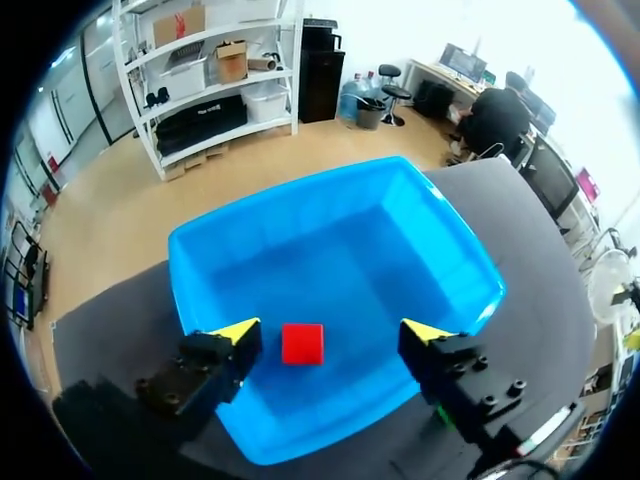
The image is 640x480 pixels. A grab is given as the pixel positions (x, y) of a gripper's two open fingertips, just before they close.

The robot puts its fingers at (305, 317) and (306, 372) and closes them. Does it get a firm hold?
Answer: Yes

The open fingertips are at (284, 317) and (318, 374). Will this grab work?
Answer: Yes

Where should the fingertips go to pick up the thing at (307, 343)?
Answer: [[272, 343], [333, 345]]

